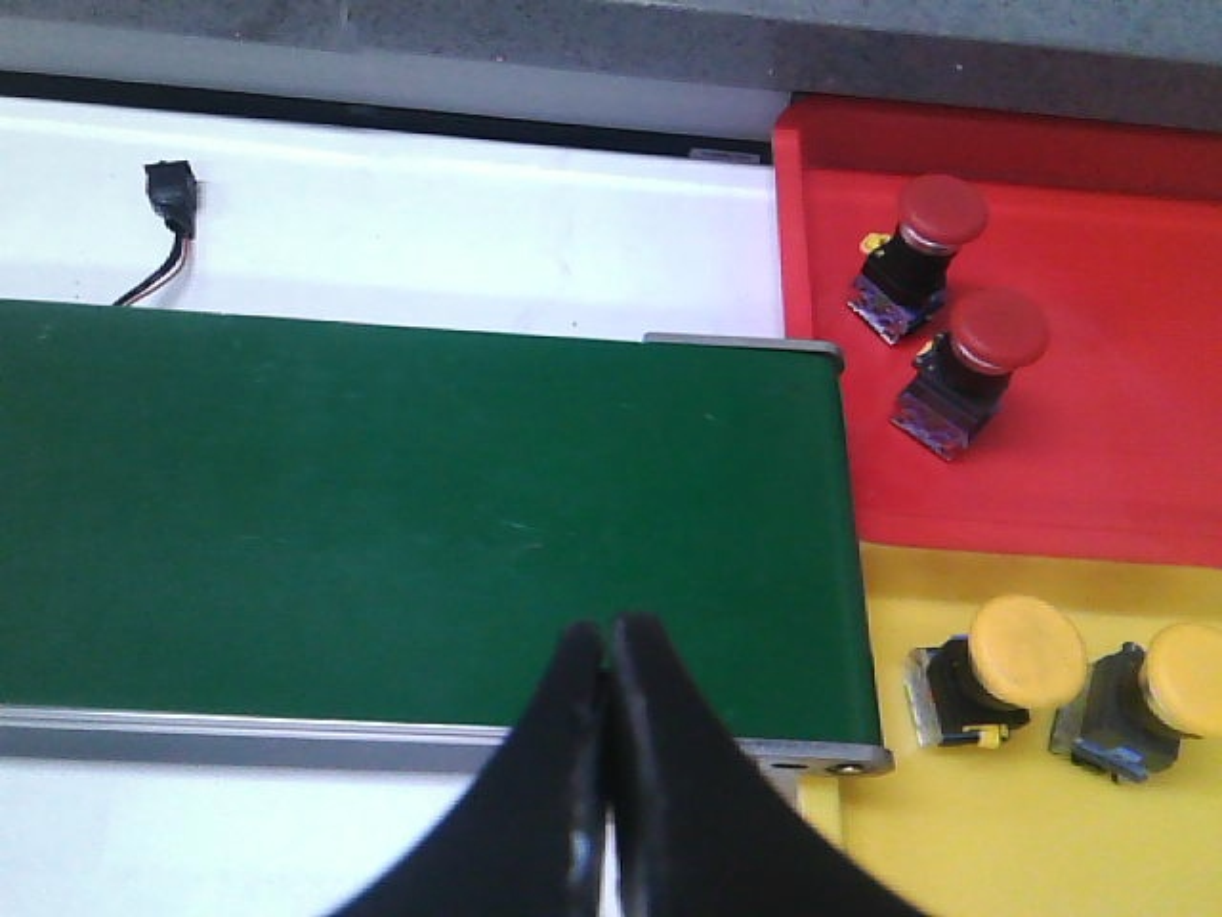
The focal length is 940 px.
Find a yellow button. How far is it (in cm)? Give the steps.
Location: (1024, 648)
Opposite edges: (969, 652), (1085, 652)
Span in pixels = 1085 - 969 = 116 px
Physical span ≈ 3.7 cm
Depth = focal length * physical span / span in pixels = 940 * 3.7 / 116 = 30.0 cm
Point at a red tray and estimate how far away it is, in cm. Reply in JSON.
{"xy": [1096, 463], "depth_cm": 42.3}
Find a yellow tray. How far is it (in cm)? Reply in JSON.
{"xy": [1003, 831], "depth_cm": 34.3}
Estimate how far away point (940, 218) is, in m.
0.394
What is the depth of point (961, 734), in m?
0.331
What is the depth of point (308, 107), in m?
0.508
